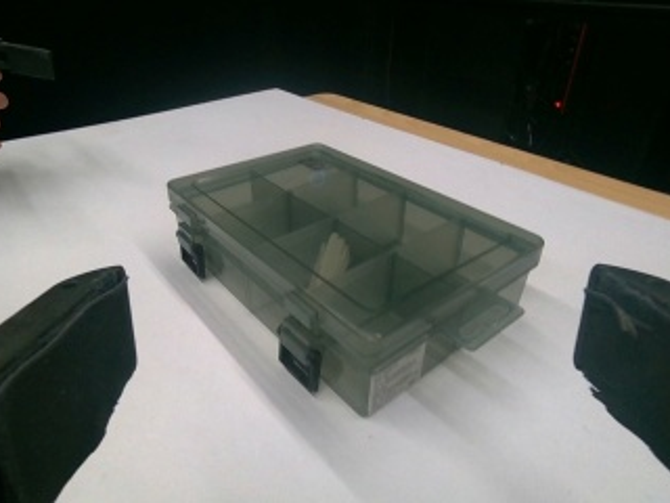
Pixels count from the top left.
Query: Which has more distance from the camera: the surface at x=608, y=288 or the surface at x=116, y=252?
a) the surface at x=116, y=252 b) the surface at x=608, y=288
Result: a
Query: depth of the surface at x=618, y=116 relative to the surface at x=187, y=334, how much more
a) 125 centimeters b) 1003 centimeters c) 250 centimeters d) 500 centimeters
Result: a
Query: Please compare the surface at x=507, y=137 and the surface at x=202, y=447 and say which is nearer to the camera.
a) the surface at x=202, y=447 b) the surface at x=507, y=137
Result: a
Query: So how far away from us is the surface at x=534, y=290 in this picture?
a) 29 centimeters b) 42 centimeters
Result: a
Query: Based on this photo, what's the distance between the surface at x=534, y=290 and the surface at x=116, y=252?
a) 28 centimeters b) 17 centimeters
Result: a
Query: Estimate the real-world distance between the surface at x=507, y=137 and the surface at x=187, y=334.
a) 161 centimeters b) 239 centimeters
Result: a
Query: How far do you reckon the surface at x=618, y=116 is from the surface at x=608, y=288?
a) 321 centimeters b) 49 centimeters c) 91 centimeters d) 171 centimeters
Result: d
